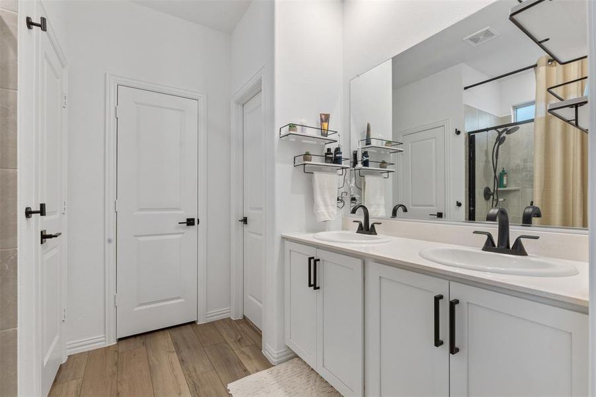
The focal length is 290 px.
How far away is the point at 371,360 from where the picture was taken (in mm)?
1323

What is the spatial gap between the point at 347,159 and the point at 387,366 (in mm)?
1449

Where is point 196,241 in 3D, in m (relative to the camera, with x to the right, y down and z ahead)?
(-0.93, 0.39, 2.62)

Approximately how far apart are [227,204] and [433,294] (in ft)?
7.00

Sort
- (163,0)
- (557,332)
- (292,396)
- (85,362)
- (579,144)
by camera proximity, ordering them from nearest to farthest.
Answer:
(557,332) → (579,144) → (292,396) → (85,362) → (163,0)

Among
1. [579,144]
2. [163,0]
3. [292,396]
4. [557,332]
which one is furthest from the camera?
[163,0]

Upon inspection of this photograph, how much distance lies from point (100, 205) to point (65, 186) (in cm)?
28

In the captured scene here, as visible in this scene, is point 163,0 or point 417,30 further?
point 163,0

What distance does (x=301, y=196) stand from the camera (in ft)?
6.98

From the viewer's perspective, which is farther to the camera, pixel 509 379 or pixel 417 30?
pixel 417 30

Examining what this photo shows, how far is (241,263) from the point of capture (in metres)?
2.76

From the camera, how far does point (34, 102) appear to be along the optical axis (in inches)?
53.8

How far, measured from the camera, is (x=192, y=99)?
263cm

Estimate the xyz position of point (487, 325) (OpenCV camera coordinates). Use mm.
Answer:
(594, 398, 903)

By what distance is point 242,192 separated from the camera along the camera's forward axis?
278 cm

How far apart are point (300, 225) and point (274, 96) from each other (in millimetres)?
931

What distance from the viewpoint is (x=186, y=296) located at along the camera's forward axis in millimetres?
2576

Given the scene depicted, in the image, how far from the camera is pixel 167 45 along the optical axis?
99.7 inches

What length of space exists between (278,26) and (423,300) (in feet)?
6.38

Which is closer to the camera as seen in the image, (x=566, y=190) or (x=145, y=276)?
(x=566, y=190)

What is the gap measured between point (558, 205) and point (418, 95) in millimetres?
959

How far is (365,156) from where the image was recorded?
7.14 ft

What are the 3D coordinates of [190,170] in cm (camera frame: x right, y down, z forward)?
(-97, -25, 261)
